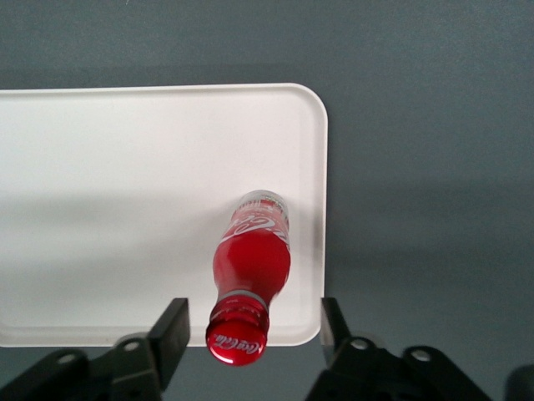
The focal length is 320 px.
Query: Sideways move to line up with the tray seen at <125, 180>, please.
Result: 0.132m to the left
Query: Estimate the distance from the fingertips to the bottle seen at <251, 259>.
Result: 0.039m
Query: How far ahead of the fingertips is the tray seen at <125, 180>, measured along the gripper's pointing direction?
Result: 0.164m
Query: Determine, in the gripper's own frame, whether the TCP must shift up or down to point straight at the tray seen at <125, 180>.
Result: up
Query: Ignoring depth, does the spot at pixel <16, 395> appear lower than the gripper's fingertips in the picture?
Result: yes
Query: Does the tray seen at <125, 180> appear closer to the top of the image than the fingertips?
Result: yes
